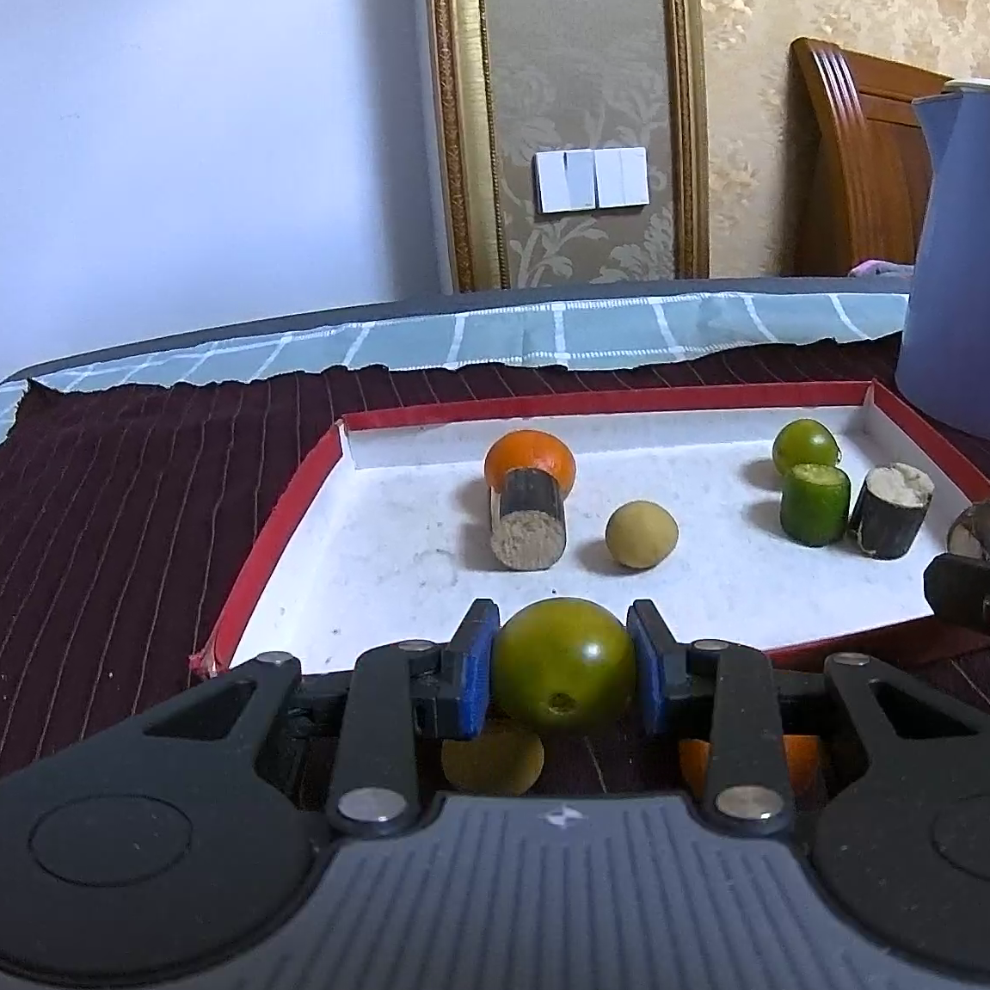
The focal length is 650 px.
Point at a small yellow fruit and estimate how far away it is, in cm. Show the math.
Position in the image: (640, 533)
Endpoints: (614, 561), (666, 509)
Apparent span = √((666 − 614)² + (561 − 509)²) = 74 px
Physical span ≈ 3.1 cm
Depth = focal length × physical span ÷ apparent span = 650 × 3.1 ÷ 74 = 27.2 cm
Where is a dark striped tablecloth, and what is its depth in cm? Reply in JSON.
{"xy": [95, 533], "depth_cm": 31.6}
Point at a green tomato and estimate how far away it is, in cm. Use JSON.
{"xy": [564, 667], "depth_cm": 12.5}
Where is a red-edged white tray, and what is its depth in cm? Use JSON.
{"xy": [273, 541], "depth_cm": 25.7}
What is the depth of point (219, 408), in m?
0.452
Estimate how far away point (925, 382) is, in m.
0.393
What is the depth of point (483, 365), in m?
0.468
